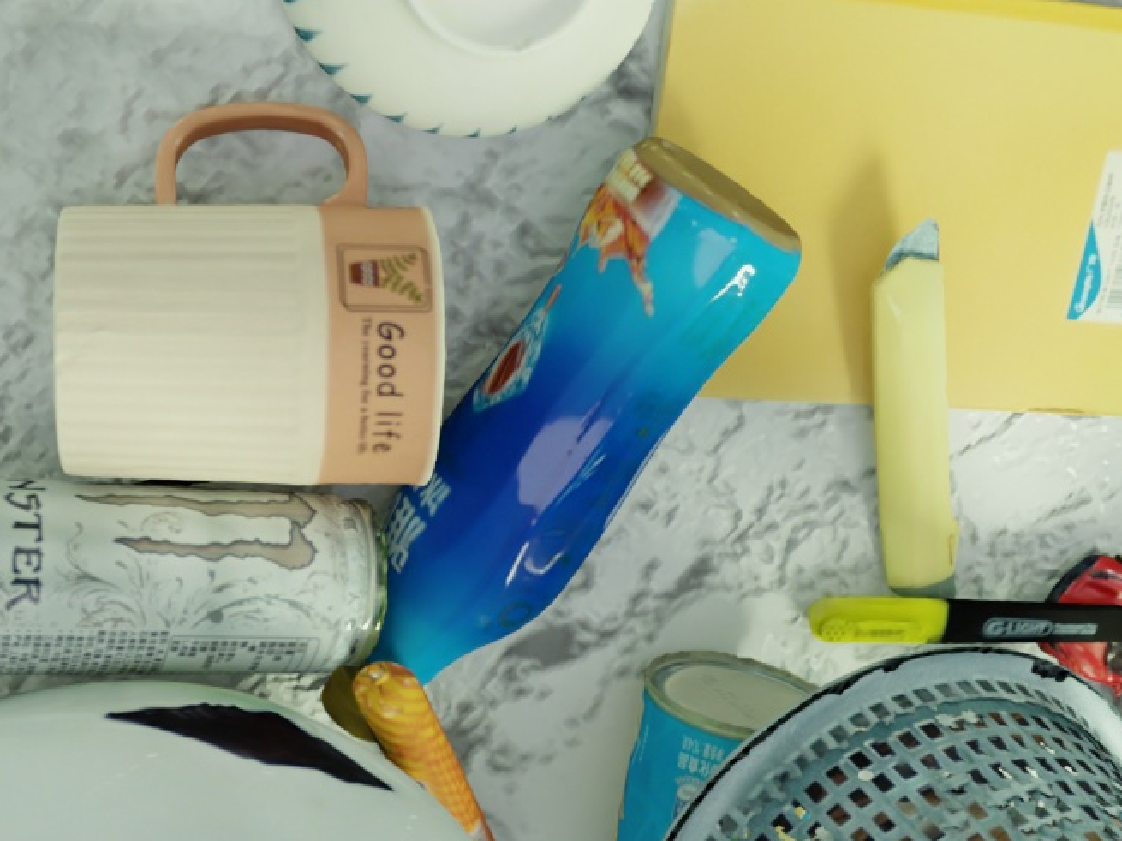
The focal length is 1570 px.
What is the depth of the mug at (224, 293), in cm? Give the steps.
Opposite edges: (53, 293), (444, 293)
True size ≈ 11.6 cm
Size in pixels = 444 - 53 = 391 px
Distance from the camera = focal length * true size / size in pixels = 1570 * 11.6 / 391 = 46.6 cm
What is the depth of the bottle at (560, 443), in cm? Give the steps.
Opposite edges: (731, 180), (373, 660)
True size ≈ 19.2 cm
Size in pixels = sqrt((731 - 373)^2 + (660 - 180)^2) = 599 px
Distance from the camera = focal length * true size / size in pixels = 1570 * 19.2 / 599 = 50.3 cm
